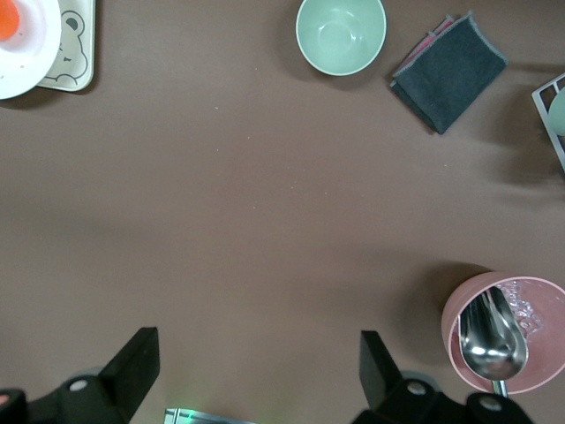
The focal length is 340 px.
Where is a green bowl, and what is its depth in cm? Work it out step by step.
Location: (342, 35)
Opposite edges: (297, 38), (384, 38)
Apparent span = 384 - 297 = 87 px
Real span ≈ 12.5 cm
Distance from the camera = focal length × real span / apparent span = 340 × 12.5 / 87 = 48.9 cm
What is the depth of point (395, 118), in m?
0.535
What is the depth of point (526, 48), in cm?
51.5
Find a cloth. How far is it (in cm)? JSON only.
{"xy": [448, 71], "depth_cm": 51.1}
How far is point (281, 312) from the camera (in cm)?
60.2
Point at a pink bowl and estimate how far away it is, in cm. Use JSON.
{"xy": [549, 334], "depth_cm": 56.5}
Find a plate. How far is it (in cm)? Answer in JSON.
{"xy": [26, 58], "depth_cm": 49.9}
